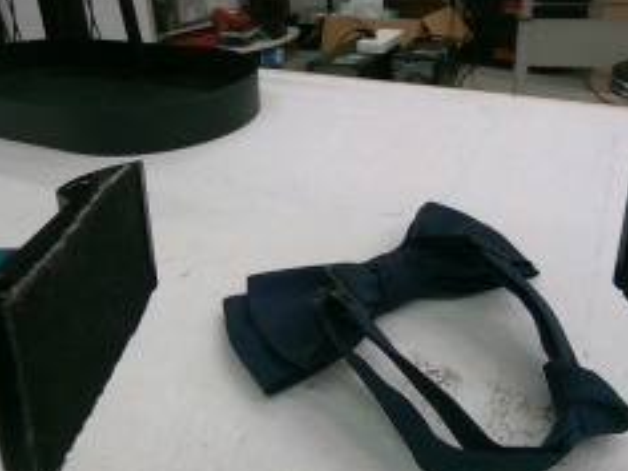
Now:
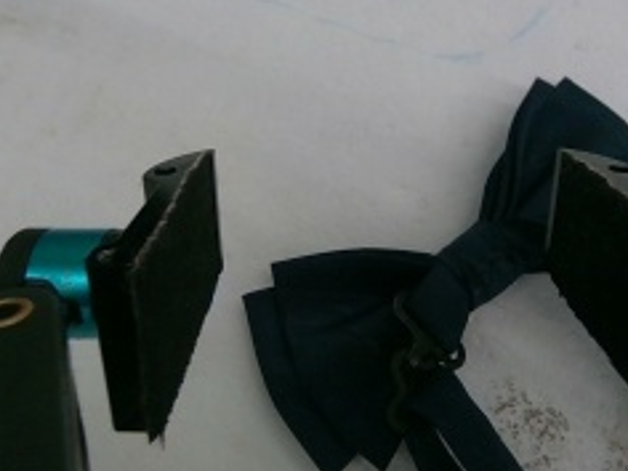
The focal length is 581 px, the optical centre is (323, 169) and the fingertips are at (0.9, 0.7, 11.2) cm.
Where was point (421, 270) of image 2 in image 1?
[351, 266]
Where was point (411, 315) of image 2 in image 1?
[336, 275]
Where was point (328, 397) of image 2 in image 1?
[277, 340]
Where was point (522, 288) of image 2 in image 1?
[426, 308]
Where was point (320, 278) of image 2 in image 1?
[282, 281]
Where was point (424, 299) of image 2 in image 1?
[347, 271]
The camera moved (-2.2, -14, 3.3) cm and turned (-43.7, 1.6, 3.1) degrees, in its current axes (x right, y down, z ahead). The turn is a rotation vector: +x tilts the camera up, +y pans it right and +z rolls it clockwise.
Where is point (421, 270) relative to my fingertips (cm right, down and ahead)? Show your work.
In image 1: (351, 266)
Lens distortion: small
With the camera's turn undone = (351, 266) rotated by (43.7, -1.6, -3.1) degrees = (330, -227)
Shift in y = -227 - 270 = -497 px
Pixels from centre = -227 - 169 = -396 px
Depth = (focal length * move down - pixels from centre * move ahead) / shift = (581 * (-14) - (-396) * 3.3) / (-497) = (-8134 - (-1306.8)) / (-497) = -6827.2 / (-497) = 13.7 cm
Right of the camera = (x - centre x) * depth / focal length = (421 - 323) * 13.7 / 581 = 2.3 cm
Down from the camera = (y - centre y) * depth / focal length = (270 - 169) * 13.7 / 581 = 2.4 cm
Offset = (right, down, depth) - fingertips = (2.3, 2.4, 13.7) - (0.9, 0.7, 11.2) = (1.4, 1.7, 2.5) cm
Would closing now pinch that exact spot? no
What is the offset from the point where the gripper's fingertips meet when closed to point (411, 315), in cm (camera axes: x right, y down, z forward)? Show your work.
In image 1: (336, 275)
Lens distortion: small
With the camera's turn undone = (336, 275) rotated by (43.7, -1.6, -3.1) degrees = (312, -214)
Shift in y = -214 - 315 = -529 px
Pixels from centre = -214 - 169 = -383 px
Depth = (focal length * move down - pixels from centre * move ahead) / shift = (581 * (-14) - (-383) * 3.3) / (-529) = (-8134 - (-1263.9)) / (-529) = -6870.1 / (-529) = 13.0 cm
Right of the camera = (x - centre x) * depth / focal length = (411 - 323) * 13.0 / 581 = 2.0 cm
Down from the camera = (y - centre y) * depth / focal length = (315 - 169) * 13.0 / 581 = 3.3 cm
Offset = (right, down, depth) - fingertips = (2.0, 3.3, 13.0) - (0.9, 0.7, 11.2) = (1.1, 2.6, 1.8) cm
Would closing now pinch that exact spot? no
